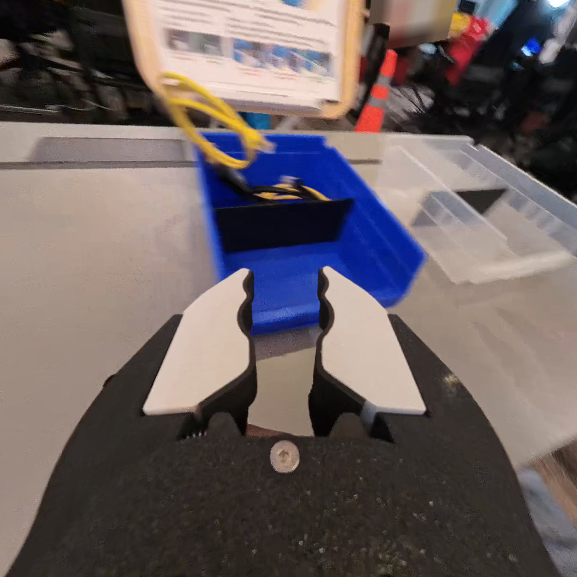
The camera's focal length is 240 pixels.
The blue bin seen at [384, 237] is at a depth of 0.301 m.
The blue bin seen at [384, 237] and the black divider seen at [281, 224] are 0.136 m apart.
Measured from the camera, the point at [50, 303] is 0.270 m away.
